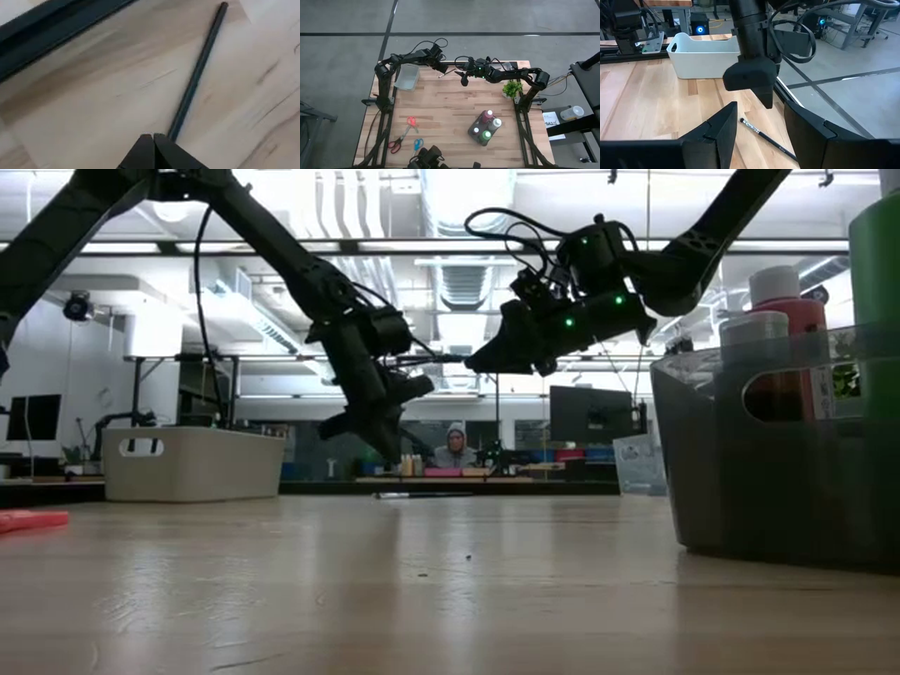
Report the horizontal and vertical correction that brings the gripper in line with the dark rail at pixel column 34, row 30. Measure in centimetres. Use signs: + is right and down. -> -5.8, -4.4
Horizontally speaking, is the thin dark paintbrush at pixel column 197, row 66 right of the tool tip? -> yes
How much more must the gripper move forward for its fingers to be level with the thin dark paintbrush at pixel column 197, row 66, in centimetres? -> 6.9
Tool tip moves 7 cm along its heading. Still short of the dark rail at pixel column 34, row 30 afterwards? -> no
